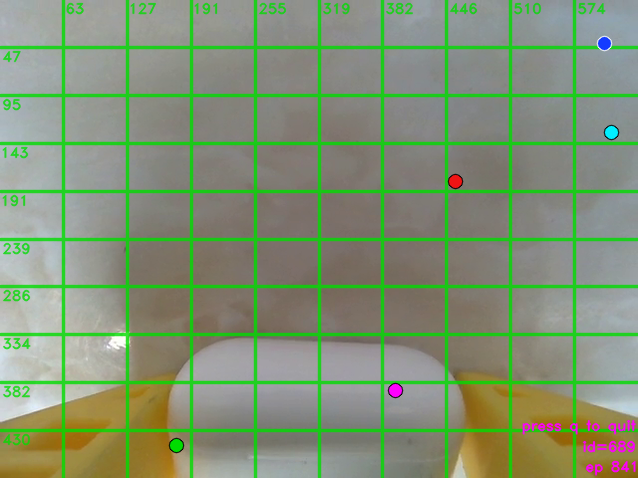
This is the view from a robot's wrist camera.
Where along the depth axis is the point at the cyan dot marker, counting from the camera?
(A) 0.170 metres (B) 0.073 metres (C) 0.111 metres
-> B
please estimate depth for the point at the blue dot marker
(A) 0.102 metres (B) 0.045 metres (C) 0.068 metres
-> C
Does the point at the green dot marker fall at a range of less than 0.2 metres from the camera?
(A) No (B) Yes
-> B
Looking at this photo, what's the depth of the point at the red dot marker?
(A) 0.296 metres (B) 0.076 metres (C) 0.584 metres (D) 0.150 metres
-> B
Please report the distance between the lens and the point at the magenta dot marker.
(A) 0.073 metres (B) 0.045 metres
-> A
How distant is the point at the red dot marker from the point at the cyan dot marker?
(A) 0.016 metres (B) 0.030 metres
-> B
